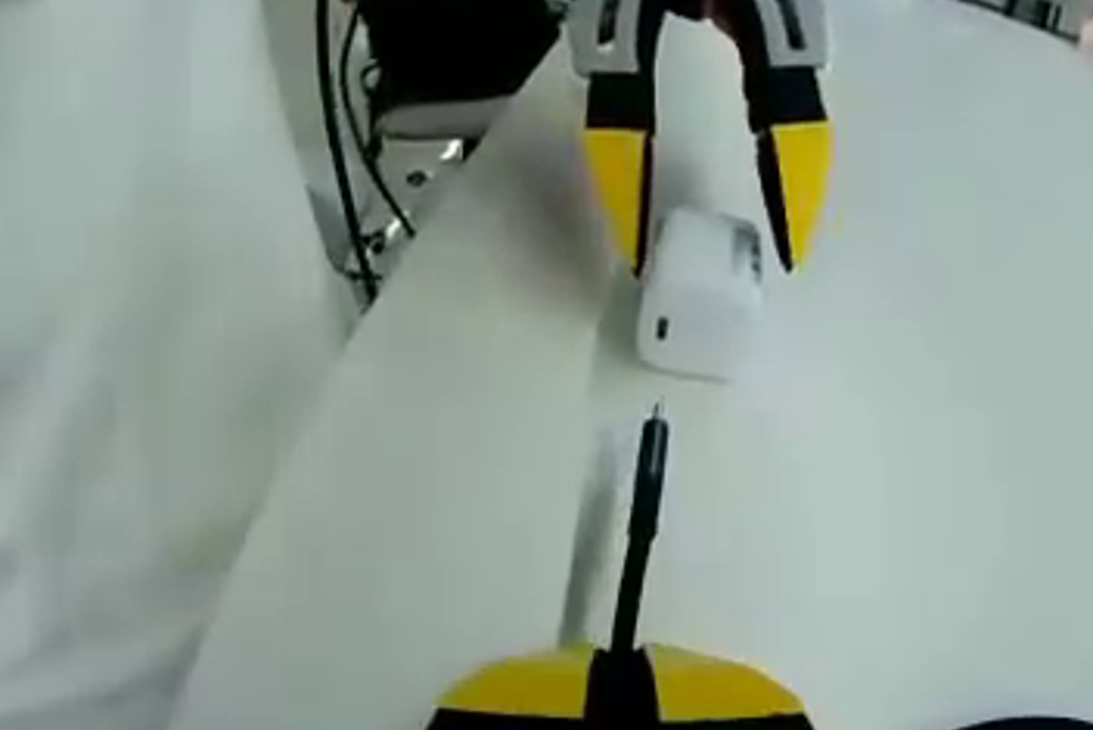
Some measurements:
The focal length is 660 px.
| width of the white charger adapter at pixel column 709, row 265 in scene | 3.6 cm |
| the white charger adapter at pixel column 709, row 265 length estimate | 5.2 cm |
| camera-to-white charger adapter at pixel column 709, row 265 distance | 19.5 cm |
